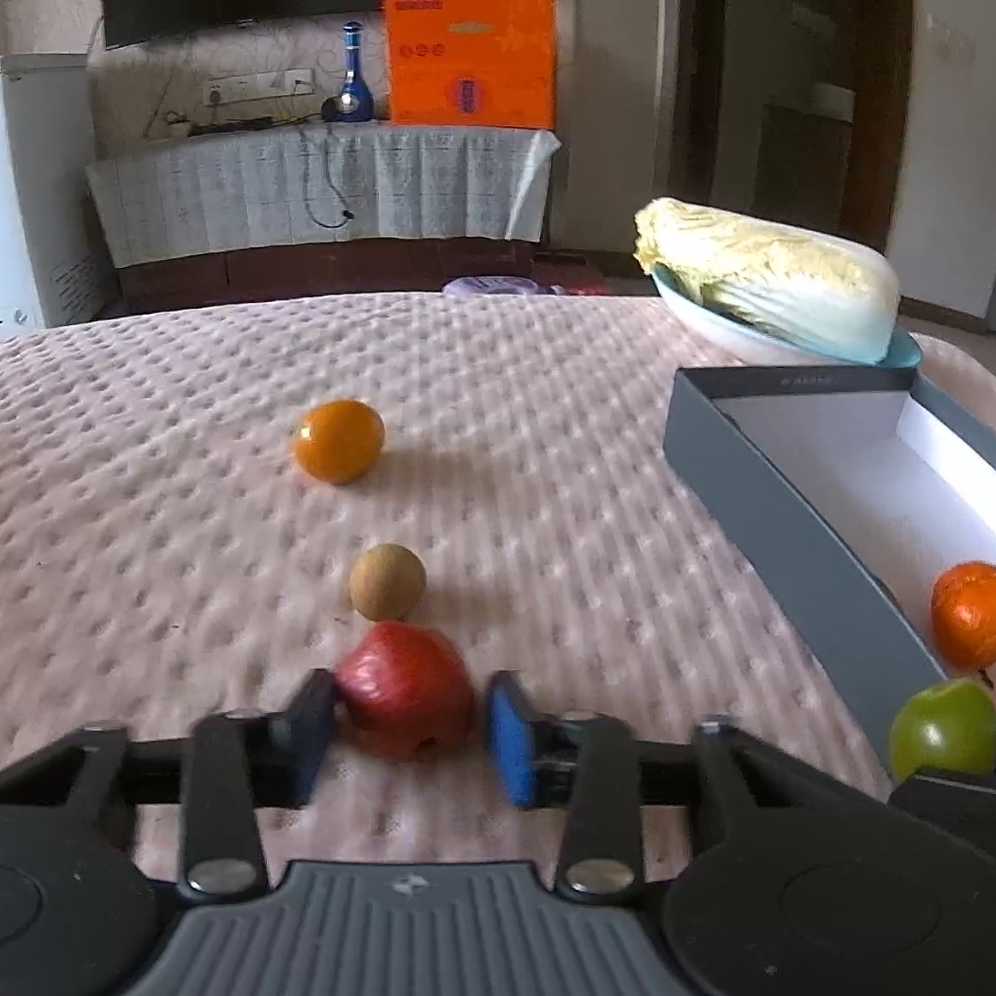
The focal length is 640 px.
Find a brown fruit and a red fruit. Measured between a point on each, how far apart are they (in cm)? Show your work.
Brown fruit: pixel (388, 577), depth ≈ 19.1 cm
Red fruit: pixel (406, 689), depth ≈ 14.4 cm
Gap in the image plane ≈ 2.4 cm
Depth gap = 19.1 − 14.4 = 4.7 cm
Total distance = √(gap in the image plane² + depth gap²) = √(2.4² + 4.7²) = 5.3 cm
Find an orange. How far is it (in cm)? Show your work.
Pixel: (340, 438)
Edge pixels: (319, 479), (358, 401)
Span in the image = √((358 − 319)² + (479 − 401)²) = 87 px
Actual span ≈ 3.5 cm
Depth = focal length × actual span / span in the image = 640 × 3.5 / 87 = 25.7 cm
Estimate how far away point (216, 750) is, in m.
0.090
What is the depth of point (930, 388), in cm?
25.4
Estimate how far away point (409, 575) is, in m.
0.195
